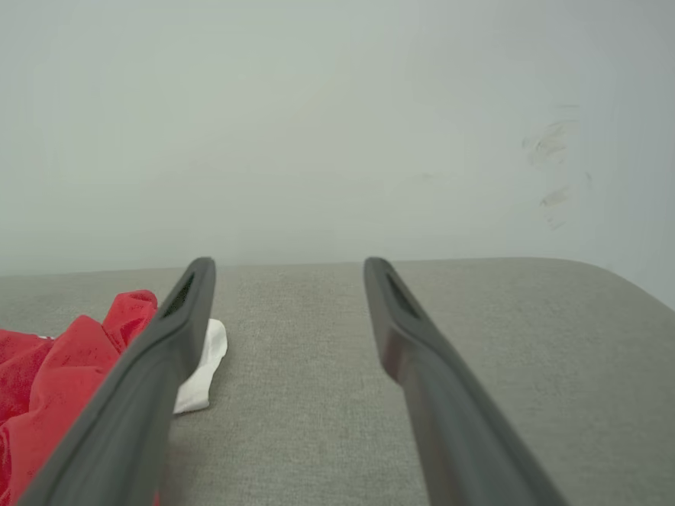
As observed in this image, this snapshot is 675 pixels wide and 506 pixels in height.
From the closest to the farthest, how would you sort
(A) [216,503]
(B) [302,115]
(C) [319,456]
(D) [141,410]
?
1. (D) [141,410]
2. (A) [216,503]
3. (C) [319,456]
4. (B) [302,115]

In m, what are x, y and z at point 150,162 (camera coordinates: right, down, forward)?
(-0.332, -0.163, 0.618)

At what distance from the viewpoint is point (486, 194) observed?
0.66m

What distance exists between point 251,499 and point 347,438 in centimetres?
7.2

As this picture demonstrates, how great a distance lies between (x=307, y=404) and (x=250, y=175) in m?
0.46

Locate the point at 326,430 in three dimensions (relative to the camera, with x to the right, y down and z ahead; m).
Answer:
(-0.008, 0.123, 0.257)

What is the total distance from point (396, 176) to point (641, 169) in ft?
1.27

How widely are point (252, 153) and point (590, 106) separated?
531 millimetres

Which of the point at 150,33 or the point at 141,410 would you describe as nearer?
the point at 141,410

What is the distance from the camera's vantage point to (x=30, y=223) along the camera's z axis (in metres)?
0.66

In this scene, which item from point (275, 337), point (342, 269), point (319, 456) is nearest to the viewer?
point (319, 456)

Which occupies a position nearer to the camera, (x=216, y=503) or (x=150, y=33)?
(x=216, y=503)

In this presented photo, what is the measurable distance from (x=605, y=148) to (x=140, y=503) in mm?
760

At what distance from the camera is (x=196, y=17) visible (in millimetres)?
532

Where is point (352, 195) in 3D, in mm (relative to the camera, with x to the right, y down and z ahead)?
(25, -100, 654)

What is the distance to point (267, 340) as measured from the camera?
340 millimetres

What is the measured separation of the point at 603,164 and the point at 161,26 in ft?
2.42

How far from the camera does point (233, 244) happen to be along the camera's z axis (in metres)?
0.69

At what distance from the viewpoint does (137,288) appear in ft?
1.46

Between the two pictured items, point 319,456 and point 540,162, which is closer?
point 319,456

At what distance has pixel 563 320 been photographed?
1.247 ft

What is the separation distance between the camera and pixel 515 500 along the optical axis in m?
0.06

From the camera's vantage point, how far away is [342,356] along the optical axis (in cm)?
32.3
